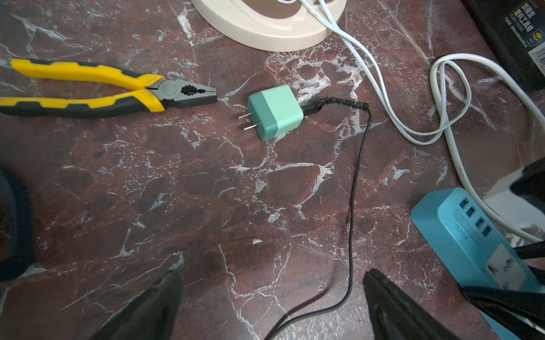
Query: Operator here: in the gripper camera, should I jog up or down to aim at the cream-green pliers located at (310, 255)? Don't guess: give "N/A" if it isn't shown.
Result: N/A
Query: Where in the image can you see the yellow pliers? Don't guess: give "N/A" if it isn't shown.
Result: (91, 72)
